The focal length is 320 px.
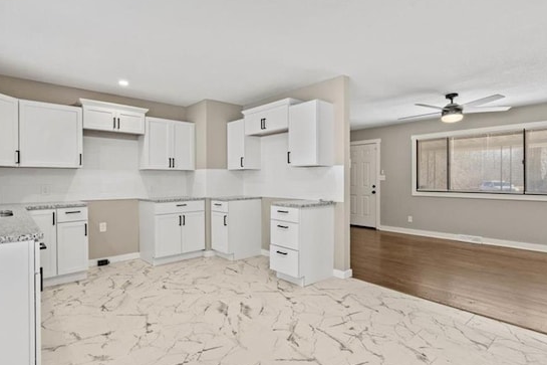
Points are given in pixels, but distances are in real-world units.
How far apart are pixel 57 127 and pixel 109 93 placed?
2.99 feet

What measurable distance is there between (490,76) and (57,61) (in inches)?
194

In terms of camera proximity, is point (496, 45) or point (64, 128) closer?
point (496, 45)

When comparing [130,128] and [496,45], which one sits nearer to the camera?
[496,45]

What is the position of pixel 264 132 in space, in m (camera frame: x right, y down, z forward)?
(-0.13, -0.70, 4.42)

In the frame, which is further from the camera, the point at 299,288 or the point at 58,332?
the point at 299,288

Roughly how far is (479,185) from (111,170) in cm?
619

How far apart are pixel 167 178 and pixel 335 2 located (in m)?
3.81

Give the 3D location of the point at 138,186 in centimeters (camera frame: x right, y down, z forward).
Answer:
(-207, 6, 483)

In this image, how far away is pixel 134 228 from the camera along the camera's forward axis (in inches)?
188

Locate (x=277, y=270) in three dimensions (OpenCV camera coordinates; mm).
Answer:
(48, 1048, 3742)

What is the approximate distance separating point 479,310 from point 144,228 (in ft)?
13.8

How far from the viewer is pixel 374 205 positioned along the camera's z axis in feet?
24.2

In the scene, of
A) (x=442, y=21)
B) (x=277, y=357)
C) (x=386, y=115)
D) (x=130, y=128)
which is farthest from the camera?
(x=386, y=115)

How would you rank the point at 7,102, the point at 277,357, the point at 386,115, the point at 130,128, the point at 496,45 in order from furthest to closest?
the point at 386,115 > the point at 130,128 > the point at 7,102 > the point at 496,45 > the point at 277,357

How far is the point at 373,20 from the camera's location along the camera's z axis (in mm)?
2487

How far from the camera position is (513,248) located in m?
5.18

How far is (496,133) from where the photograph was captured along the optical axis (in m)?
5.45

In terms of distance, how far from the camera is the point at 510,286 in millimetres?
3482

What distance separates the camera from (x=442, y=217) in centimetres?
620

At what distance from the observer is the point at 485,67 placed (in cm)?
353

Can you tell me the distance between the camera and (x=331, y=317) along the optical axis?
2737mm

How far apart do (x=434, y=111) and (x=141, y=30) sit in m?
4.96
